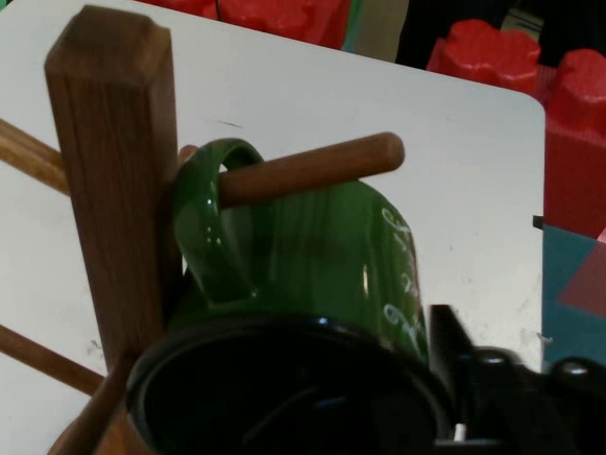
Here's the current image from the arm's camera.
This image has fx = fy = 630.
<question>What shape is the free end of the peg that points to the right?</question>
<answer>Rounded</answer>
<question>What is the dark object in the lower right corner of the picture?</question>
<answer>It looks like part of the robot's gripper.</answer>
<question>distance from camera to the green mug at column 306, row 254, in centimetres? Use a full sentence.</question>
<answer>From the look of it, the green mug at column 306, row 254 is 15.2 centimeters from the camera.</answer>
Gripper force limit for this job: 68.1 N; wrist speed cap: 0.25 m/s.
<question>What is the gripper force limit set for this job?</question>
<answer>68.1 N</answer>
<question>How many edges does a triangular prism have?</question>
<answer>A triangular prism has nine edges.</answer>
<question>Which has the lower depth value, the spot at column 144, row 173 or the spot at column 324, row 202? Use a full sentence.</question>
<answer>Depth-wise, of the spot at column 144, row 173 and the spot at column 324, row 202, the nearer is the spot at column 144, row 173.</answer>
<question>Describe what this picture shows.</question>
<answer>A green mug with a dark interior hangs by its handle from a peg of a wooden mug tree on a white table, with red block-like objects behind it and part of a dark gripper at the lower right.</answer>
